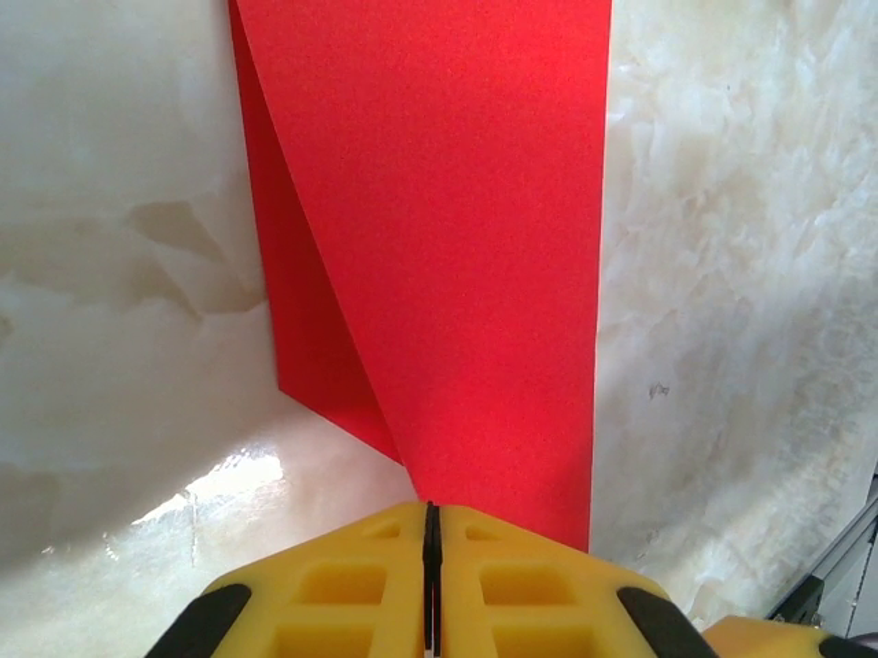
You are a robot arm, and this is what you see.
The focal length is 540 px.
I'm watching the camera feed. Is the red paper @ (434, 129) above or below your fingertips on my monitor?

Above.

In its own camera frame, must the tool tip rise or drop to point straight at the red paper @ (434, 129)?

Up.

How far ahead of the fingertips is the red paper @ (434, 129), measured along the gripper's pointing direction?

0.051 m.

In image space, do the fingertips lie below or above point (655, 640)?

Above.

